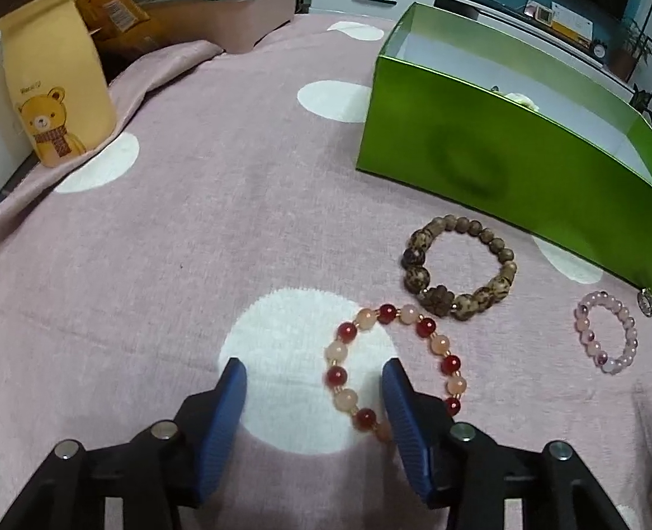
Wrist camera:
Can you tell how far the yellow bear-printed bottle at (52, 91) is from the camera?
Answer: 14.0 centimeters
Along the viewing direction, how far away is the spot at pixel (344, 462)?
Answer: 10.9 centimeters
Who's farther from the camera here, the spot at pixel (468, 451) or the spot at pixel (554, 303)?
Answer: the spot at pixel (554, 303)
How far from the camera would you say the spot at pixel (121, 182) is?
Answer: 17.4 centimeters
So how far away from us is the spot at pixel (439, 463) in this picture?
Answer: 6.9 centimeters
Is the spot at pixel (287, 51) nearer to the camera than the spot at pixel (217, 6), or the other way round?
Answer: the spot at pixel (217, 6)
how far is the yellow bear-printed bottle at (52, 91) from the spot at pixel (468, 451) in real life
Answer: 26.2 centimeters
